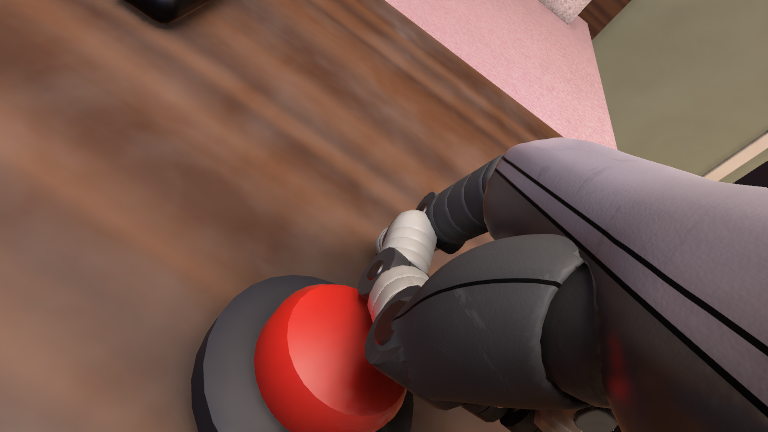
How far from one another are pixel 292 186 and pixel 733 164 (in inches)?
109.11

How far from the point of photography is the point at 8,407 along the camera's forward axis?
0.118 meters

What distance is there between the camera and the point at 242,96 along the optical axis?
231 mm

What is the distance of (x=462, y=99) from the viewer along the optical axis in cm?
36.0

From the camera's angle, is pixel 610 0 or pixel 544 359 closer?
pixel 544 359

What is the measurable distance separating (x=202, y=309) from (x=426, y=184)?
0.472 feet

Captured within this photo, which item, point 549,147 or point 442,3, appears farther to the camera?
point 442,3

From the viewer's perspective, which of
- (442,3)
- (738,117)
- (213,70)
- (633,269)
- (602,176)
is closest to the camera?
(633,269)

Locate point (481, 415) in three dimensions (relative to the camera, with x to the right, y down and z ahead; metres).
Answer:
(0.025, 0.051, 0.130)

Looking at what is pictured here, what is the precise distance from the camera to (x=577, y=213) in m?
0.082

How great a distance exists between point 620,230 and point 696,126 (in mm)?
2716

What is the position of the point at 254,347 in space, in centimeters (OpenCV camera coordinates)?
(-3.6, 3.7, 14.1)

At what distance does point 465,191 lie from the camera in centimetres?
14.2

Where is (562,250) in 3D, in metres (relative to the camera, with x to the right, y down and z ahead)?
(0.028, 0.005, 0.078)

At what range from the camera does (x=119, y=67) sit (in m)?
0.200

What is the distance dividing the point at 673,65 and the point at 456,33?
1548mm

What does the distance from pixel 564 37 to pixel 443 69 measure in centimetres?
152.7

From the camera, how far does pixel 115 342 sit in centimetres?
13.9

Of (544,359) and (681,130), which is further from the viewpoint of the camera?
(681,130)

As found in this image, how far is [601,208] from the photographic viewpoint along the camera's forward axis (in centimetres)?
7.8

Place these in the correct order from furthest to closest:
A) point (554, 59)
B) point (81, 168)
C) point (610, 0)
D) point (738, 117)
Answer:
1. point (738, 117)
2. point (610, 0)
3. point (554, 59)
4. point (81, 168)

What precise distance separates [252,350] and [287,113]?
0.435 feet

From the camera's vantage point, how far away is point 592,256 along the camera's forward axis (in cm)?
7.3
